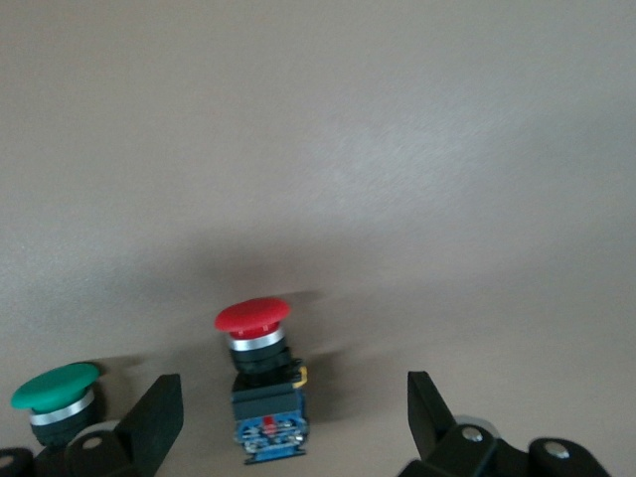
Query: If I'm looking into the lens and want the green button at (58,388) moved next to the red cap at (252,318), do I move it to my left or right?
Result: Left
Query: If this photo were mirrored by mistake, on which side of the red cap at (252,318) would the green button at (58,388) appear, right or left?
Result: Right
